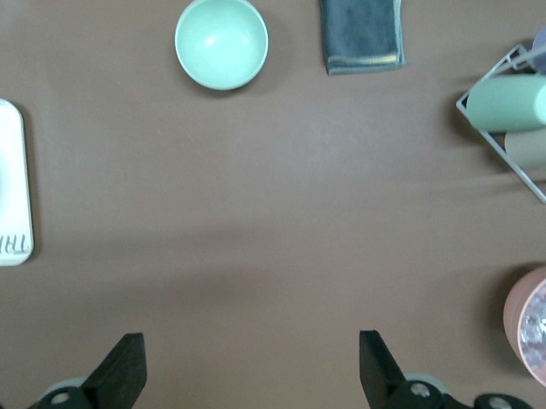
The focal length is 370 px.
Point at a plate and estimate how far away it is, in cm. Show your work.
Position in the image: (3, 207)
Edges: (4, 100), (4, 265)
Apparent span = 265 - 100 = 165 px
Real span ≈ 26.9 cm
Depth = focal length * real span / apparent span = 370 * 26.9 / 165 = 60.3 cm
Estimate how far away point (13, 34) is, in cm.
57.4
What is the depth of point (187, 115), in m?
0.58
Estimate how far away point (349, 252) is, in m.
0.60
